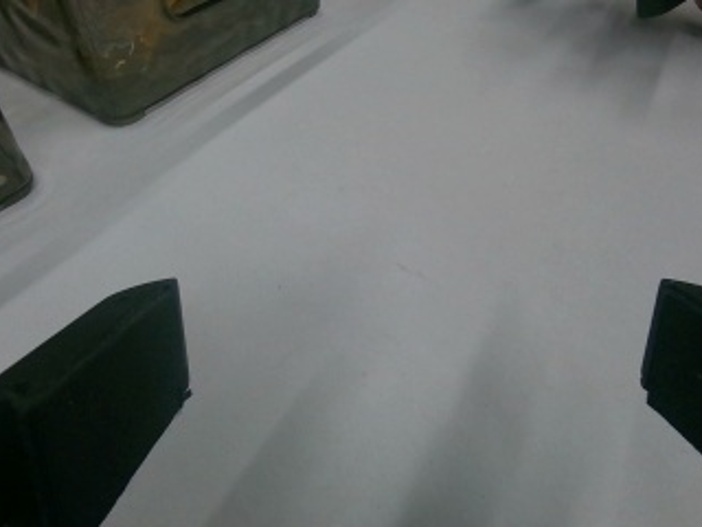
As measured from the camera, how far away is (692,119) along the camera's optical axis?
0.819ft

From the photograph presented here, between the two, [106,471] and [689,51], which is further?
[689,51]

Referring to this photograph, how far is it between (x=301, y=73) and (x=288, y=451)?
0.183 m

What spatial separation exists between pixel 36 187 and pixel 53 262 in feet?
0.121

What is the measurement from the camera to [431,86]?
243 mm

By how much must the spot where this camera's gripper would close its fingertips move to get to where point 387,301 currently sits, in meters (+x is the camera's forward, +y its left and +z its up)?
(0.044, 0.002, -0.005)

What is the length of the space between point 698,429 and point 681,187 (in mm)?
181

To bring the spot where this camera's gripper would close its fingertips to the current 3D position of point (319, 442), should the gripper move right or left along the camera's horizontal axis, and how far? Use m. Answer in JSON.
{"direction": "left", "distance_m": 0.023}

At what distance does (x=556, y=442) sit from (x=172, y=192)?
0.153 meters

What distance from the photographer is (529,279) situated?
16.9cm

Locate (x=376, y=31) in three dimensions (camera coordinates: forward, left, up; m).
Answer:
(0.273, -0.015, 0.133)

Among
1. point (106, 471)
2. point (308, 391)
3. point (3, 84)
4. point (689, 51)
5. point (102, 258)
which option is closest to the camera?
point (106, 471)

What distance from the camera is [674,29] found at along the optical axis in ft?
1.055

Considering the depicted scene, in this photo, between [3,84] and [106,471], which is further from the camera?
[3,84]

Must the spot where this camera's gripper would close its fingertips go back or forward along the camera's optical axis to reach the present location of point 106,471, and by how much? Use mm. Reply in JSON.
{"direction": "back", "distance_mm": 47}

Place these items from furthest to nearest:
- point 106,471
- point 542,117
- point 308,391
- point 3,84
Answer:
point 542,117 > point 3,84 > point 308,391 > point 106,471

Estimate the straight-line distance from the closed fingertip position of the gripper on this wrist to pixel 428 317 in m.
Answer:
0.045

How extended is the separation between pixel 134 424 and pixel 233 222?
107 mm

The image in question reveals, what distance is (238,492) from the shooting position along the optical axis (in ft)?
0.385

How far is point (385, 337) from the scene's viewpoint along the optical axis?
0.149 meters

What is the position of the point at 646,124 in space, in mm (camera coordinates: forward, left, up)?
(242, -155, 73)

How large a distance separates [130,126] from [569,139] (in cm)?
19.8

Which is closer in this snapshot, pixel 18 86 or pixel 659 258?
pixel 659 258

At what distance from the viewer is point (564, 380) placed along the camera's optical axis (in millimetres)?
145

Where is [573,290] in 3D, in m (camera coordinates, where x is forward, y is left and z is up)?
(0.168, -0.080, -0.010)

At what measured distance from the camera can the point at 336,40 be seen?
26.2 cm

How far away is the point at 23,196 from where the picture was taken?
16.8cm
